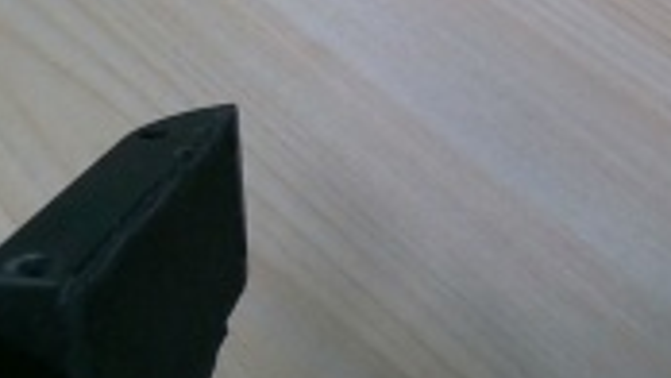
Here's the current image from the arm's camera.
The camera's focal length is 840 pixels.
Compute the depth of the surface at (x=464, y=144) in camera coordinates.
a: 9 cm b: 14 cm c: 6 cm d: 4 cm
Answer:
b
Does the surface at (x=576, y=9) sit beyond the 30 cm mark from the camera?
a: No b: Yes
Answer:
a
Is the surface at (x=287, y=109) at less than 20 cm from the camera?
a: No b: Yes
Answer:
b
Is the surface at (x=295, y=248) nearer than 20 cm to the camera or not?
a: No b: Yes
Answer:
b
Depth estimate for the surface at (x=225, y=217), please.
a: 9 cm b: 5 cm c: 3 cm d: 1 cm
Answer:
a
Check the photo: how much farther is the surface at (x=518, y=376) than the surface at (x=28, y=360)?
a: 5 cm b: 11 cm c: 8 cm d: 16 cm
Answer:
a
